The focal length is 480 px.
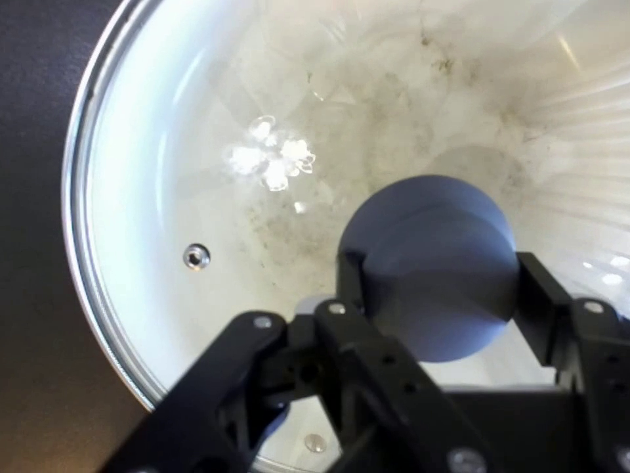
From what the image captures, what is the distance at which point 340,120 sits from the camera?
9.63 inches

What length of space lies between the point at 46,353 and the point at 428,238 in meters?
0.25

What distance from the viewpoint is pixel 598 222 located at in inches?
9.02

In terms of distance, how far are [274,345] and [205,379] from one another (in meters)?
0.02

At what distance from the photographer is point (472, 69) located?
237 mm

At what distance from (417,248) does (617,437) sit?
85 mm

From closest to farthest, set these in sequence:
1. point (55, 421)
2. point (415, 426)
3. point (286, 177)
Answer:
1. point (415, 426)
2. point (286, 177)
3. point (55, 421)

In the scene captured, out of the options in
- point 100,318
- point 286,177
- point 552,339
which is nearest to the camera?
point 552,339

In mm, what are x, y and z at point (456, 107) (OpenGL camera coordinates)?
(73, 66, -243)

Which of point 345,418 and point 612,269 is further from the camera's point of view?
point 612,269

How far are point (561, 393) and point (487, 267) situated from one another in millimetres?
58

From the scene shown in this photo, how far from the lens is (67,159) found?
18.7cm

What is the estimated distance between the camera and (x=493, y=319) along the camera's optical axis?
0.15m

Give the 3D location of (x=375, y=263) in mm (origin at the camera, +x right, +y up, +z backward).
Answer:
(20, -9, -153)

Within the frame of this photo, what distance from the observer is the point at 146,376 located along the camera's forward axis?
21.2 centimetres

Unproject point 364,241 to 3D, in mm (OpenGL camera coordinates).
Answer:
(17, -2, -160)

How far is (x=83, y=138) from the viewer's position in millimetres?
185

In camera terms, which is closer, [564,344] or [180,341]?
[564,344]

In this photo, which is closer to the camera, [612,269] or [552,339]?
[552,339]

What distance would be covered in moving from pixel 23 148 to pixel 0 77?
34 mm

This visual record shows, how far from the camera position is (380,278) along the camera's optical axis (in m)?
0.15

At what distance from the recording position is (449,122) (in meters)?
0.24

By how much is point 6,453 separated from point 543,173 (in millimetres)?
358
